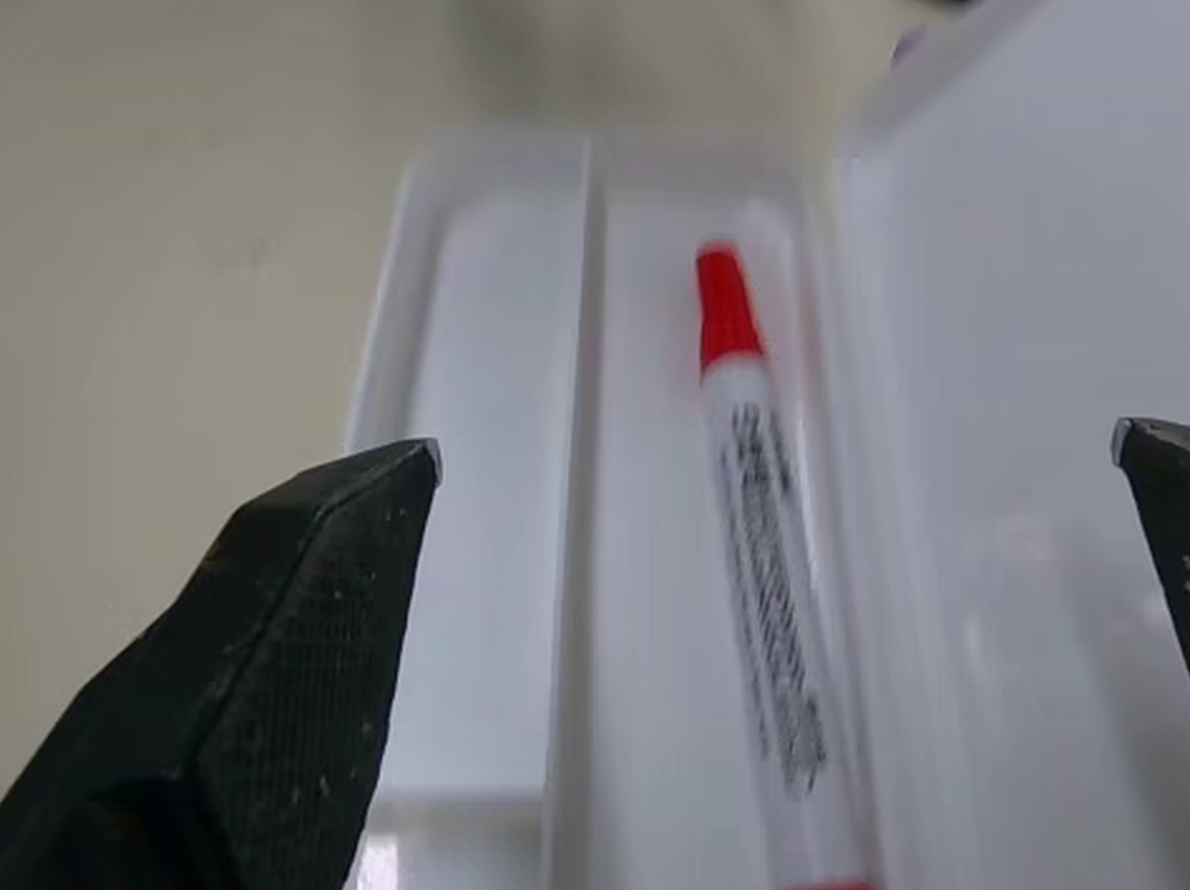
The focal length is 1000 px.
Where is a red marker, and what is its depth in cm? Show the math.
Position in the image: (761, 584)
Opposite edges: (732, 606), (811, 593)
Apparent span = sqrt((811 - 732)**2 + (606 - 593)**2) = 80 px
Physical span ~ 1.4 cm
Distance = focal length * physical span / apparent span = 1000 * 1.4 / 80 = 17.5 cm
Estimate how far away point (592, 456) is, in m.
0.185
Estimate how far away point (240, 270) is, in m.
0.214
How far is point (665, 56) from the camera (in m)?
0.266
